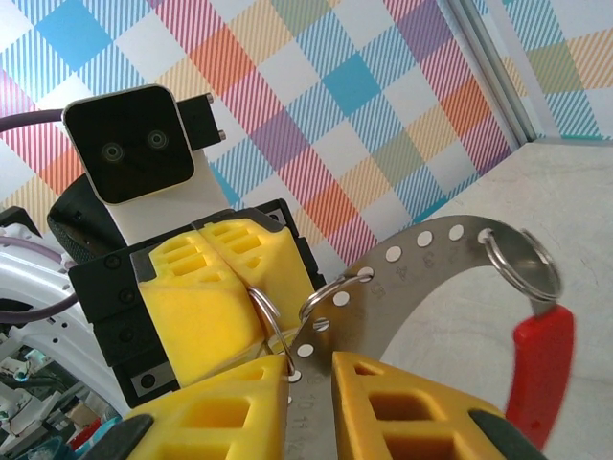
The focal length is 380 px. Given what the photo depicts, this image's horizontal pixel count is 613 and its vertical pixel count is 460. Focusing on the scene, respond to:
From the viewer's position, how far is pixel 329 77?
713 mm

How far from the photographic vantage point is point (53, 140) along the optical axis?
66.8 cm

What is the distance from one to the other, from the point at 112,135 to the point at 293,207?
0.62 m

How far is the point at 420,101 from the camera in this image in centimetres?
75.4

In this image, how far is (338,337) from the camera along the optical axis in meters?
0.11

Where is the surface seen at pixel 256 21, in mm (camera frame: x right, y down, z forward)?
(-82, -374, 667)

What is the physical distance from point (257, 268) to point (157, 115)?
0.09 metres

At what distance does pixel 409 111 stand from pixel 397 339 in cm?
45.9

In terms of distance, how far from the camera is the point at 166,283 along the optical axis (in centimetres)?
10.6

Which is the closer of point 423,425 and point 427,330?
point 423,425

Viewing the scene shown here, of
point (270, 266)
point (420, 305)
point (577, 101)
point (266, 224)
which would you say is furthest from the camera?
point (577, 101)

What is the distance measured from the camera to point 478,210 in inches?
26.08

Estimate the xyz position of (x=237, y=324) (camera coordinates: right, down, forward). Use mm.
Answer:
(-16, 24, 95)

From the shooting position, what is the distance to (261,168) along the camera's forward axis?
73.5cm

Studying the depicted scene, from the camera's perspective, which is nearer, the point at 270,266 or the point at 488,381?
the point at 270,266

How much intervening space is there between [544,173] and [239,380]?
706 millimetres

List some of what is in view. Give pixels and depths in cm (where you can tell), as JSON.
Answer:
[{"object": "curved perforated steel strip", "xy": [421, 264], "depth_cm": 10.7}, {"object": "red oblong plastic key tag", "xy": [541, 359]}, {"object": "thin grey metal keyring", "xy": [270, 317]}]

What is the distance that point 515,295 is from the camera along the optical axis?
466mm
